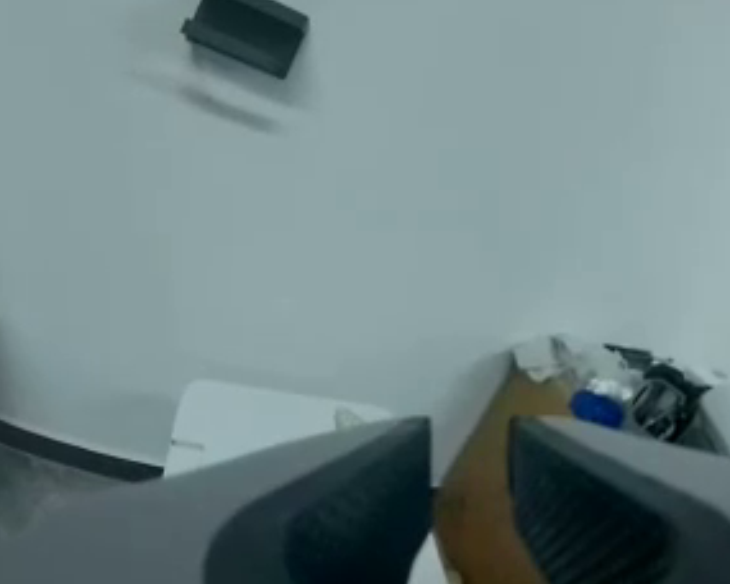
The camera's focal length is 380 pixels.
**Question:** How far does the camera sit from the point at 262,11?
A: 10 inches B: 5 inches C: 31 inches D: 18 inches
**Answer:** D: 18 inches

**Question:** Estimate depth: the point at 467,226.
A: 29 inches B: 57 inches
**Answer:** A: 29 inches

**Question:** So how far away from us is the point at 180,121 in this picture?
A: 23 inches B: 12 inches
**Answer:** A: 23 inches

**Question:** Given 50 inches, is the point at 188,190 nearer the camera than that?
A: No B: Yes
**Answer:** B: Yes

